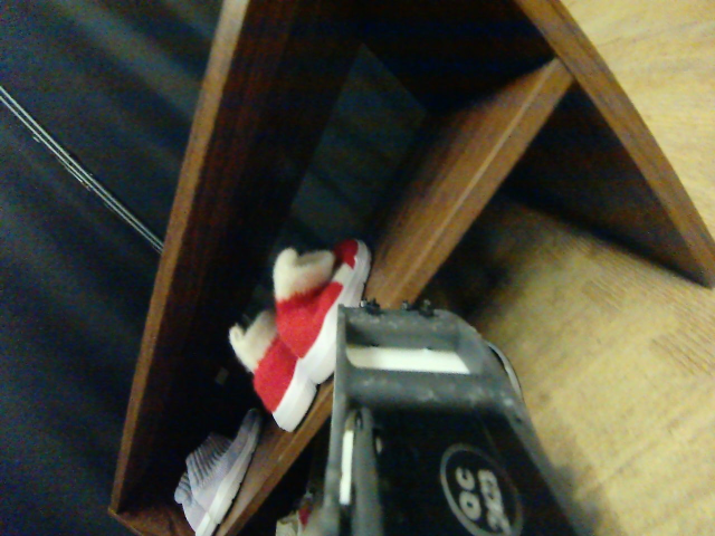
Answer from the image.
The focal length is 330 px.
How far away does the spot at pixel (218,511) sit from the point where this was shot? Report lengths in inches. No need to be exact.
13 inches
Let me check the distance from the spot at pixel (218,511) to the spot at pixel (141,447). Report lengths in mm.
104 millimeters
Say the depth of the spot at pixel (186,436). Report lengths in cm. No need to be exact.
39 centimeters
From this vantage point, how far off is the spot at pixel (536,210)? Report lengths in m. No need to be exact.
0.27 meters
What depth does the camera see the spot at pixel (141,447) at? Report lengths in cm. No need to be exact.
30 centimeters
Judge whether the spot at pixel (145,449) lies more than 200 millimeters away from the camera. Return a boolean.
True
